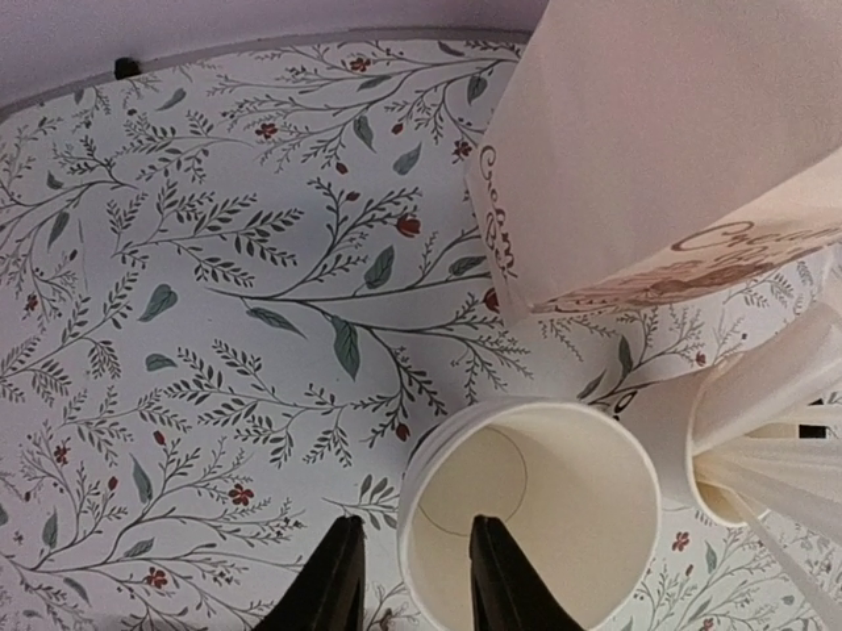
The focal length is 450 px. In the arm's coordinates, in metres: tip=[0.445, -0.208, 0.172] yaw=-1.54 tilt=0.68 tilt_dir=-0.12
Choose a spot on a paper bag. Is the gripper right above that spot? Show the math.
Paper bag: at (655, 164)
Where the gripper would land: (384, 459)
Error right in the image ~ 0.071 m
Error up in the image ~ 0.098 m
Image right, in the arm's axes = (cos(yaw), sin(yaw)) = (cos(-1.54), sin(-1.54)) = (0.031, -1.000)
Image up, in the arm's axes = (-sin(yaw), cos(yaw)) = (1.000, 0.031)
Move = error right * image right + error up * image up = 0.071 * (0.031, -1.000) + 0.098 * (1.000, 0.031) = (0.100, -0.068) m
New position = tip + move = (0.445, -0.208) + (0.100, -0.068) = (0.545, -0.276) m
Distance to move = sqrt(0.100**2 + (-0.068)**2) = 0.121 m
Lined up (within 0.02 m)? 0.121 >= 0.02, so no
